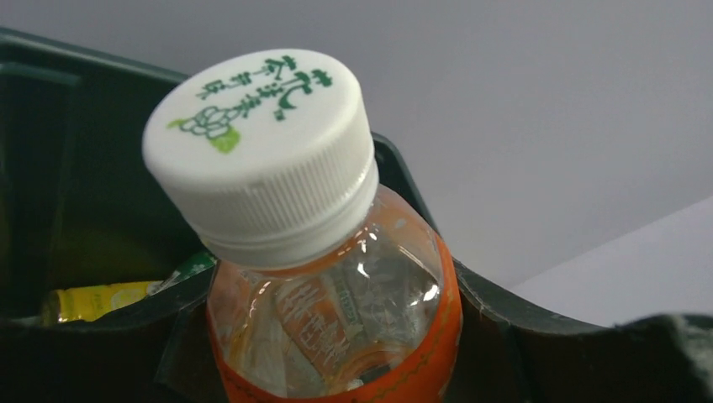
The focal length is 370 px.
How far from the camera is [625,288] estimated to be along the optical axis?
0.845m

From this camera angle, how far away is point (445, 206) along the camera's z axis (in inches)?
23.61

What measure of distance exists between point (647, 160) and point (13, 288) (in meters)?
0.866

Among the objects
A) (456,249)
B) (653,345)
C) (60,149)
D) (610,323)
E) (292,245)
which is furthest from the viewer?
(610,323)

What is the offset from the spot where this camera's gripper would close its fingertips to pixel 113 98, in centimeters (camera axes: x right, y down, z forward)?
(-14.4, -8.1, 6.7)

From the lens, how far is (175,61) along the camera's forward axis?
298 mm

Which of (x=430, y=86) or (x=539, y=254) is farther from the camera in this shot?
(x=539, y=254)

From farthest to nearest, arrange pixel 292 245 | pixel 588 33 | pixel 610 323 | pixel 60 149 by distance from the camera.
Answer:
1. pixel 610 323
2. pixel 588 33
3. pixel 60 149
4. pixel 292 245

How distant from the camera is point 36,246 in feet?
0.978

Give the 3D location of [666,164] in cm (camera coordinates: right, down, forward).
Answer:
(53.9, -7.2, 63.7)

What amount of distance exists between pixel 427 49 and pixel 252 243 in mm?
332

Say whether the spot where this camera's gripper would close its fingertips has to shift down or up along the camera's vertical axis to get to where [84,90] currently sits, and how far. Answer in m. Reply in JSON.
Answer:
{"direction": "up", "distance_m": 0.082}

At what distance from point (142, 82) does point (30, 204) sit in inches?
5.27

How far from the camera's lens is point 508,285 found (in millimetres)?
1037

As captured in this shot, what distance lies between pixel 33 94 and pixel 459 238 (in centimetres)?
65.0

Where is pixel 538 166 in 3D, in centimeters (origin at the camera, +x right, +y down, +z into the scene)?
(27.1, -6.0, 55.6)

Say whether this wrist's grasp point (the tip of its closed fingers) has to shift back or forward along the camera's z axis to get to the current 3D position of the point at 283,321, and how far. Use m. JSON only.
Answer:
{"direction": "back", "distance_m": 0.071}

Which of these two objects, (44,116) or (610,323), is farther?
(610,323)

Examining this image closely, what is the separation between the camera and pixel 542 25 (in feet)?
1.173

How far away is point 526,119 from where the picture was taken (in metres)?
0.460

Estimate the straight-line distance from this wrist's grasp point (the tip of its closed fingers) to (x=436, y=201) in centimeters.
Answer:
44.7

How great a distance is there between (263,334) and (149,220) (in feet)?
0.993

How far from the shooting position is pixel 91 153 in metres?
0.244

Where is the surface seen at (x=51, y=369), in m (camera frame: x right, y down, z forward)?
(-0.036, 0.019, 0.042)

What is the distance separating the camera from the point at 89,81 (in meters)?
0.202

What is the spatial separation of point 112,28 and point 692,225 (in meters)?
1.054

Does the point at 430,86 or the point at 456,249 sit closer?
the point at 430,86
